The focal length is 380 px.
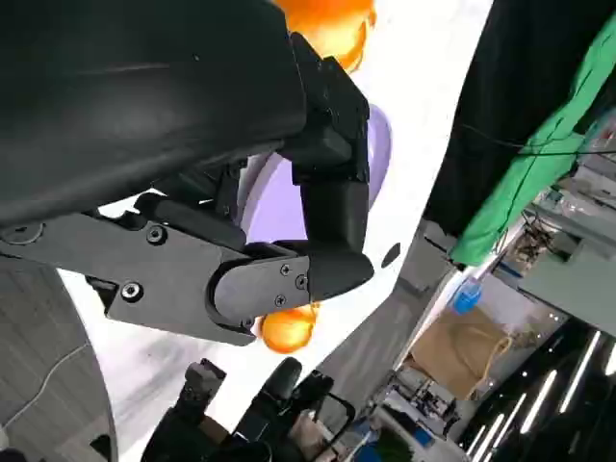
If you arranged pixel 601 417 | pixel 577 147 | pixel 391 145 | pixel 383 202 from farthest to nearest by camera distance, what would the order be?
pixel 601 417
pixel 577 147
pixel 383 202
pixel 391 145

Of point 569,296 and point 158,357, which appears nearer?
point 158,357

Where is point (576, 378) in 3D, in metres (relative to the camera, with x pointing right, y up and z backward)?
(2.493, -1.394, -3.553)

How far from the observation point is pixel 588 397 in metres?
3.42

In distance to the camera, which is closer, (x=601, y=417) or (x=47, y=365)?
(x=47, y=365)

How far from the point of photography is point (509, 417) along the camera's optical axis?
12.407 ft

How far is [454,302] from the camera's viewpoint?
131.0 centimetres

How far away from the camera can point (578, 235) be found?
1256 millimetres

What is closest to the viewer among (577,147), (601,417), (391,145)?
(391,145)

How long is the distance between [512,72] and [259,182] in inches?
23.54

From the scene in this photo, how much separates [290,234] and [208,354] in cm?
16.1

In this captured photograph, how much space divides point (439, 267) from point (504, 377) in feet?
13.24

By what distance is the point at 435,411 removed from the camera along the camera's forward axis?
156.52 inches

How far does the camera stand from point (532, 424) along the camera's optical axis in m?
3.62

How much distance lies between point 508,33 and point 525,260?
4839 millimetres

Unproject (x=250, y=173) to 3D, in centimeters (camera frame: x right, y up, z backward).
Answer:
(-4.8, 4.5, -29.1)

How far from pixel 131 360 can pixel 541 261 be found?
1263 millimetres

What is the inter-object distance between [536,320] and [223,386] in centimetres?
471.3

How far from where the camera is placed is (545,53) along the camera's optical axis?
629 millimetres

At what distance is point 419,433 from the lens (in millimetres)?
3692

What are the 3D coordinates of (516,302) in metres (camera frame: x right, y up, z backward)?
(2.384, -0.828, -4.420)

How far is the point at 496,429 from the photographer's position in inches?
148.13

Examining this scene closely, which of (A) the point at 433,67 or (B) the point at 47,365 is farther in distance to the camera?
(B) the point at 47,365
